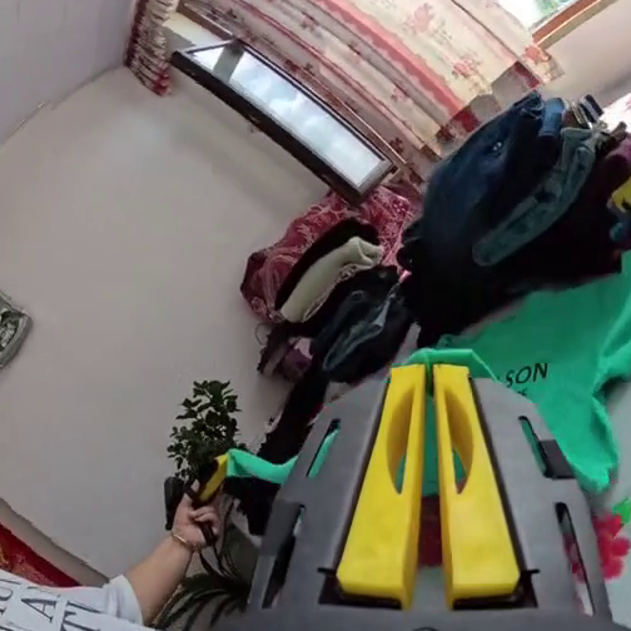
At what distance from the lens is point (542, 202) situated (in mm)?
558

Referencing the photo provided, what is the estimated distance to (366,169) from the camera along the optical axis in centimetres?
229.1

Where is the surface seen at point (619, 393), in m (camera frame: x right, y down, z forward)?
(0.403, 0.093, 0.342)

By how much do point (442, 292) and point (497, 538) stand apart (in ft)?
2.869

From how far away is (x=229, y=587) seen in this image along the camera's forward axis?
4.704ft

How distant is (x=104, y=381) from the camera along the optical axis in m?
1.706

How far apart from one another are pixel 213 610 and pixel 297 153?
8.233 ft

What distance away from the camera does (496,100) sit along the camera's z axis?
1.591 m

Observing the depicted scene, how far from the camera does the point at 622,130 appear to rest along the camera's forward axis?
445 mm

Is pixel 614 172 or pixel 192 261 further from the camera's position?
pixel 192 261

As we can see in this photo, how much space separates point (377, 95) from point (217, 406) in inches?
74.93

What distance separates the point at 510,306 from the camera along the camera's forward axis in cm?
75.3

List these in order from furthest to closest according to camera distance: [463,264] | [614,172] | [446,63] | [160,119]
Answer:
[160,119]
[446,63]
[463,264]
[614,172]

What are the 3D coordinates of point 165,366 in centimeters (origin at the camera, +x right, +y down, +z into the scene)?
(-82.7, 24.7, 187.6)

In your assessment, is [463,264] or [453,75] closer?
[463,264]

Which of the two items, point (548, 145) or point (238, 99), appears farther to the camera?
point (238, 99)

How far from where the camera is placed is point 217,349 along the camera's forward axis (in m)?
2.024

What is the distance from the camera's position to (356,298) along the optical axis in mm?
1158

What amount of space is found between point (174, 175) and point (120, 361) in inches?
47.24

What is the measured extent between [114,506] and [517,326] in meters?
1.932

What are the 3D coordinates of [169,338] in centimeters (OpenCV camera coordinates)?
(-81.9, 10.6, 193.2)

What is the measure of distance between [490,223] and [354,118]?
1776mm

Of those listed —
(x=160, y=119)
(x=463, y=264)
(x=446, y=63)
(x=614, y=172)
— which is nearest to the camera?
(x=614, y=172)
